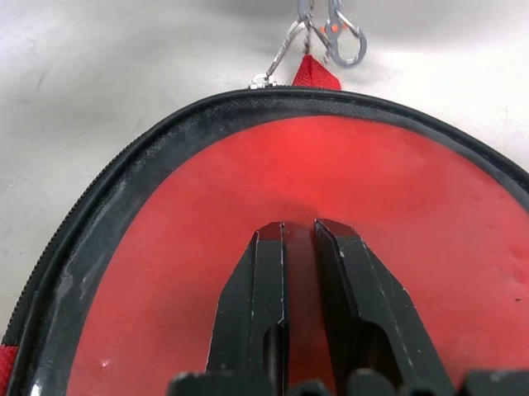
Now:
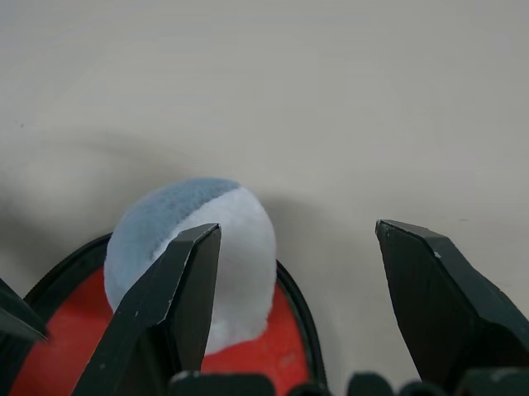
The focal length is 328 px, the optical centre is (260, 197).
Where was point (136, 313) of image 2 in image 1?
on the gripper
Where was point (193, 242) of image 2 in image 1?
on the gripper
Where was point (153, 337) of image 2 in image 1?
on the gripper
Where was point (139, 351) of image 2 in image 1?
on the gripper
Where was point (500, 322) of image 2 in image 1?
on the gripper
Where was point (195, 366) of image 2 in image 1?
on the gripper
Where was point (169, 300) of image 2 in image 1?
on the gripper
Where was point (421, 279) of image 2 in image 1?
on the gripper
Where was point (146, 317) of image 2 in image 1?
on the gripper
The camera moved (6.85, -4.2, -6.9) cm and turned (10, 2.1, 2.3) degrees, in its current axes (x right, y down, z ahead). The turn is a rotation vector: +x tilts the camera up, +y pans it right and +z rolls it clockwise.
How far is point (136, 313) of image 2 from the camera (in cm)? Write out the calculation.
In image 1: it moves with the camera, so can't triangulate
Depth by eye ≈ 6.2 cm
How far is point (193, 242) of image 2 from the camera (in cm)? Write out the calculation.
In image 1: it moves with the camera, so can't triangulate
Depth by eye ≈ 7.9 cm
